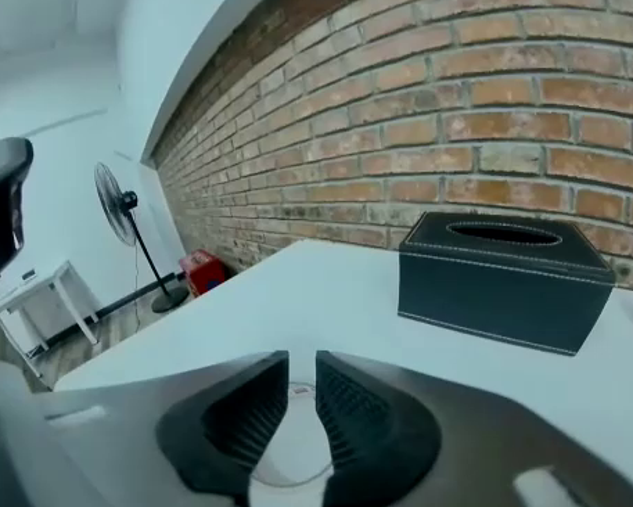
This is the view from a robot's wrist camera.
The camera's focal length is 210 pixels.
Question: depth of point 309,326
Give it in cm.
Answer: 26.8 cm

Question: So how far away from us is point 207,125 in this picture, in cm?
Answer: 84.8 cm

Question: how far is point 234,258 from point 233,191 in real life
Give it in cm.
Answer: 48.7 cm

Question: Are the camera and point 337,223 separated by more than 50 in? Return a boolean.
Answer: False

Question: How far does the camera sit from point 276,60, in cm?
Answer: 47.2 cm

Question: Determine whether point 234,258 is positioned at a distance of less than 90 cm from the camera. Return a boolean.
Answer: False

